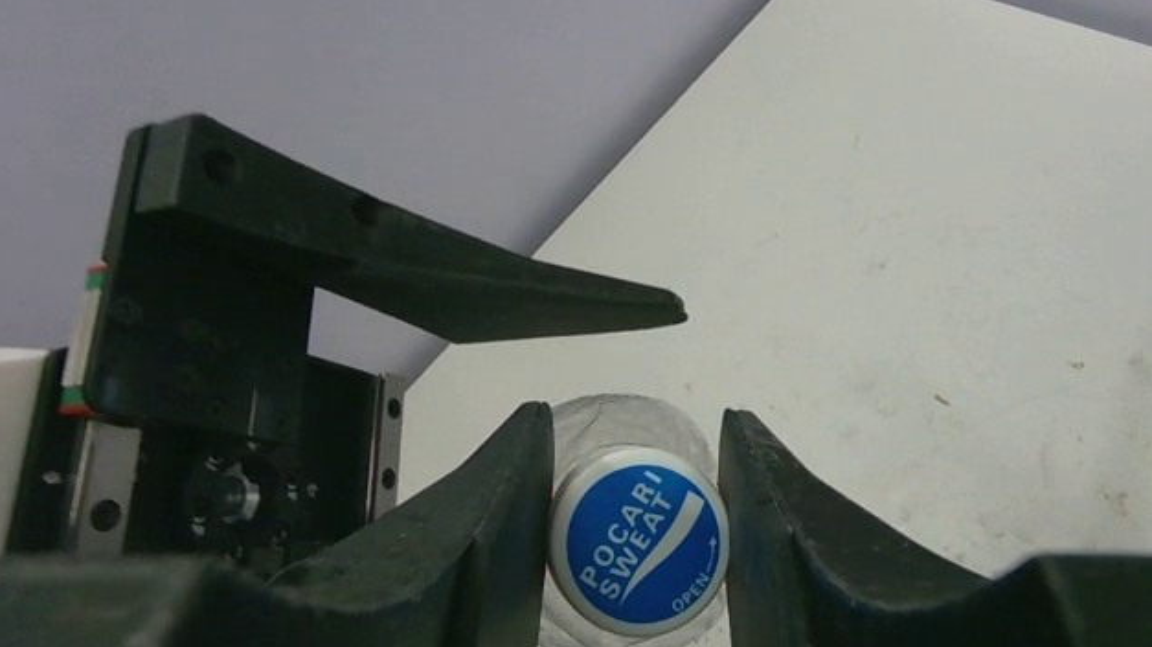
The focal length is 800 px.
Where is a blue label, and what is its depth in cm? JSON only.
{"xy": [643, 543], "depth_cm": 12.2}
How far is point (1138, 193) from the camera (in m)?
0.59
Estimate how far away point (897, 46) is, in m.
0.74
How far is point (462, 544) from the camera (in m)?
0.08
